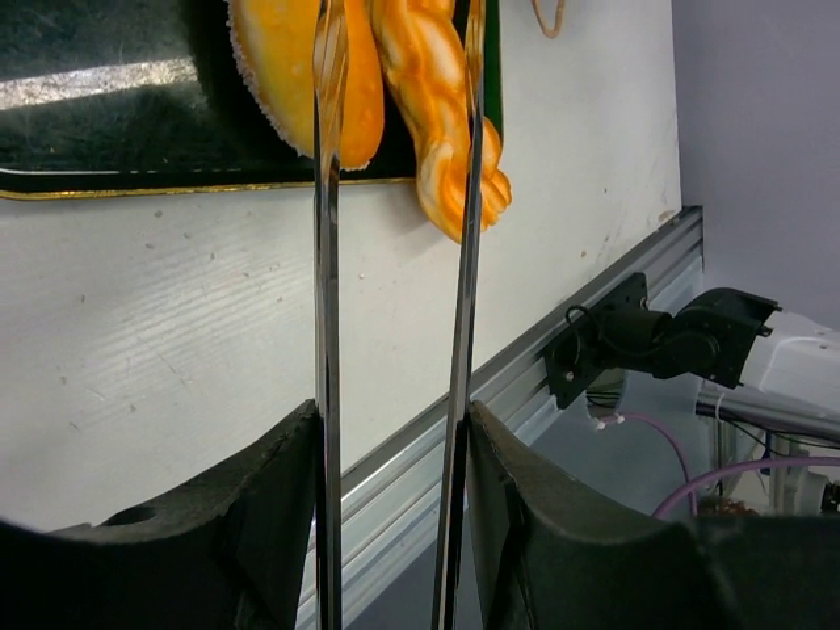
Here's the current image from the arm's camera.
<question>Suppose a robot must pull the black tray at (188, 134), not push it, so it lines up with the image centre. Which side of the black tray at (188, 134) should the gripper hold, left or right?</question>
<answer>right</answer>
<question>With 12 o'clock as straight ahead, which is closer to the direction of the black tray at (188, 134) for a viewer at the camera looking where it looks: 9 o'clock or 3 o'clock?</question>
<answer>9 o'clock</answer>
